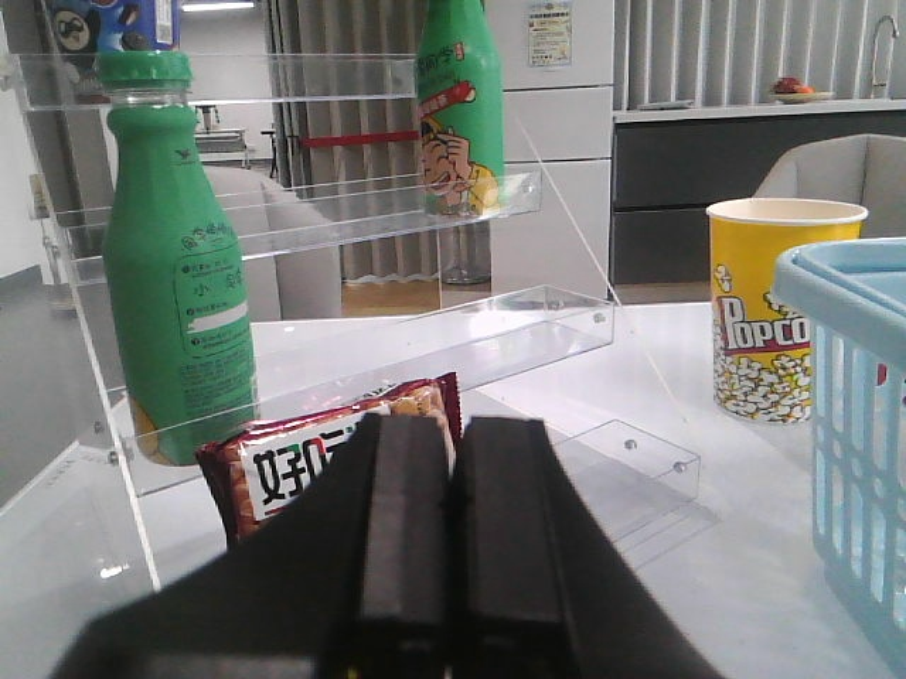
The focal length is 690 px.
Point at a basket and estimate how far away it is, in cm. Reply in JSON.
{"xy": [864, 412], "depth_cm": 33.4}
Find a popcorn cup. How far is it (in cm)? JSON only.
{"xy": [773, 326], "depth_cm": 56.7}
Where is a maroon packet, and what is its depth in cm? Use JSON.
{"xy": [283, 460], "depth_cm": 33.6}
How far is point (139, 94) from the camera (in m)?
0.323
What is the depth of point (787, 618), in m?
0.378
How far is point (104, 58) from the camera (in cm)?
31.5
